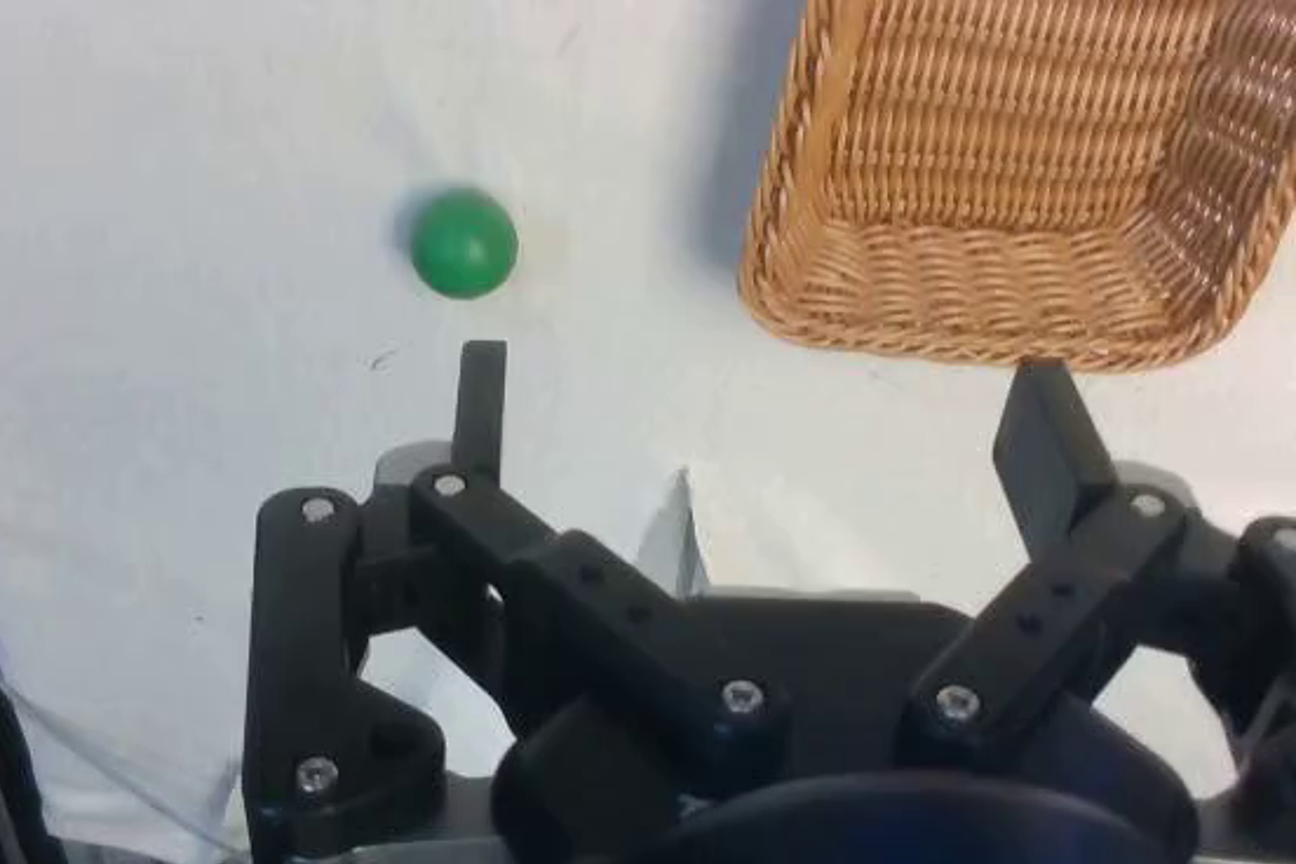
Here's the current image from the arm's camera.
* **green ball (x, y):** (463, 245)
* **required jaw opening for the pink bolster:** No pink bolster in view.
* **wicker basket position in the image:** (1027, 177)
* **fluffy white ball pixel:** Not visible.
